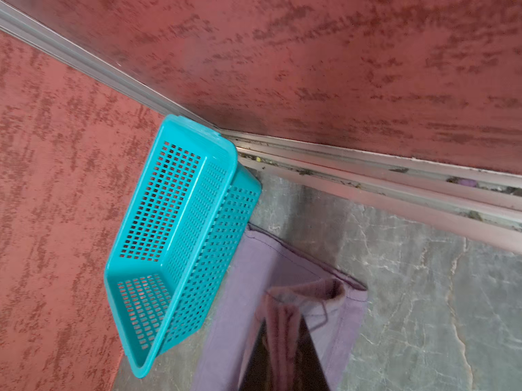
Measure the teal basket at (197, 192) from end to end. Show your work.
True size: about 35.1 cm
Opposite edges: (128, 359), (220, 135)
Size in pixels = sqrt((220 - 128)^2 + (359 - 135)^2) = 242 px
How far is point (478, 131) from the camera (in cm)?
20.0
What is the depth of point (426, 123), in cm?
21.8
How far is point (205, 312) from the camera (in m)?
0.411
